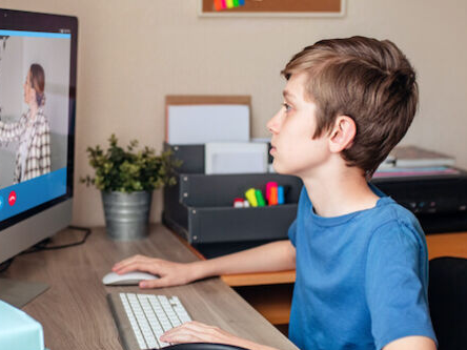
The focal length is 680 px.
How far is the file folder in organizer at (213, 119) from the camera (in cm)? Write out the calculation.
Edges: (164, 119), (251, 119)
Real size across the line of sight ≈ 24.9 cm
Apparent size = 251 - 164 = 87 px
Distance from the camera = focal length · real size / apparent size = 680 · 24.9 / 87 = 194.6 cm
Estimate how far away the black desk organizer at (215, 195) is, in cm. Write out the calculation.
Edges: (162, 201), (298, 200)
Real size across the line of sight ≈ 33.3 cm
Apparent size = √((298 - 162)² + (201 - 200)²) = 136 px
Distance from the camera = focal length · real size / apparent size = 680 · 33.3 / 136 = 166.5 cm
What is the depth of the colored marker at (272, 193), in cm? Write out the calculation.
Edges: (271, 181), (272, 205)
Real size across the line of sight ≈ 6.1 cm
Apparent size = √((272 - 271)² + (205 - 181)²) = 24 px
Distance from the camera = focal length · real size / apparent size = 680 · 6.1 / 24 = 172.8 cm
